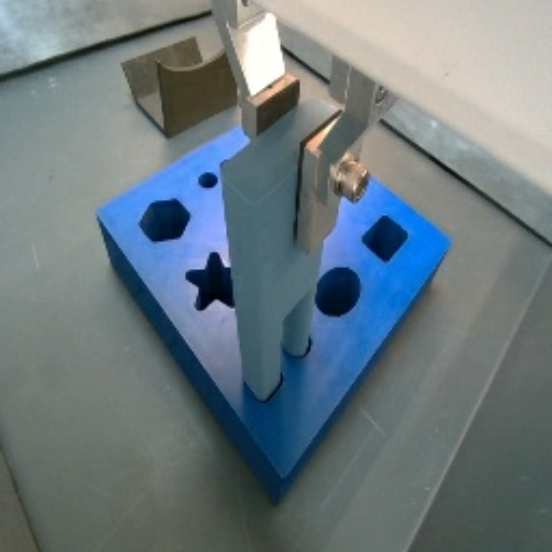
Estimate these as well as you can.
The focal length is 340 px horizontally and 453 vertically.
depth from camera for the spot at x=432, y=449
(in mm) No need to be exact. Answer in JSON. -> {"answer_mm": 262}
Estimate depth: the spot at x=20, y=238. (in mm) No need to be exact. Answer in JSON. -> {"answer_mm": 334}
Estimate the distance from the camera to the spot at x=393, y=525. (in mm) No need to be exact. Answer in JSON. -> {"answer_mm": 233}
